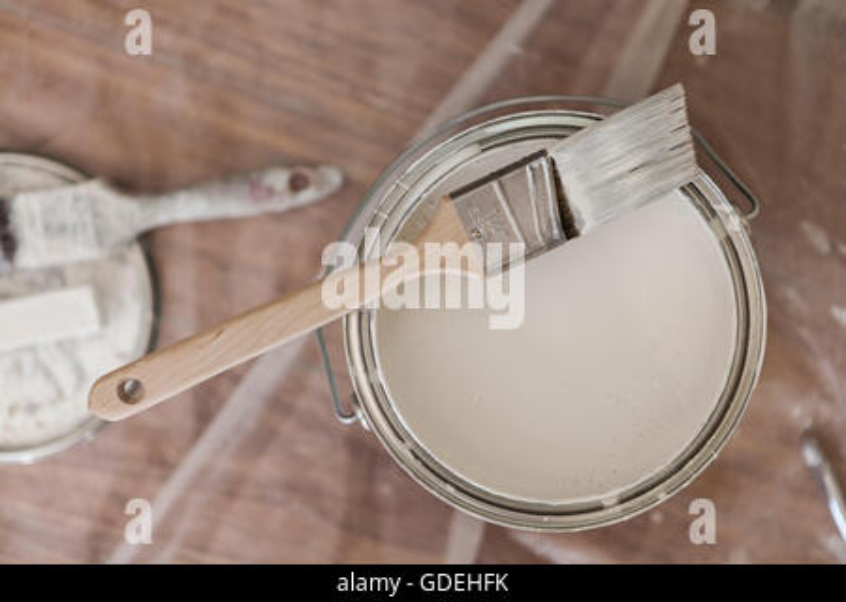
Q1. how far between the paint-stained brush seen at (x=467, y=215) and the paint can seen at (x=408, y=215)
No need to be exact. Reply in plain English.
A1. That's roughly 0.04m.

Q2. From the camera, how far is the paint can seen at (x=408, y=215)? No need to be exact. Reply in plain English.
A2. Looks like 0.50m.

Q3. Please verify whether the lens is less than 0.3m from the spot at pixel (x=704, y=356). Reply YES or NO.
A3. NO

Q4. Can you tell how far the paint-stained brush seen at (x=467, y=215) is from the camera? No need to be exact. Reply in plain English.
A4. Estimated at 0.47m.

Q5. The spot at pixel (x=536, y=66) — depth? No need to be exact. Reply in plain English.
A5. 0.56m, roughly.

Q6. In this photo, does the spot at pixel (x=239, y=0) lie less than 0.35m from the point the shot was taken from? Reply YES or NO.
A6. NO

Q7. Looking at this photo, what's the depth of the spot at pixel (x=640, y=292)? No need to be exact. Reply in plain English.
A7. Looks like 0.49m.

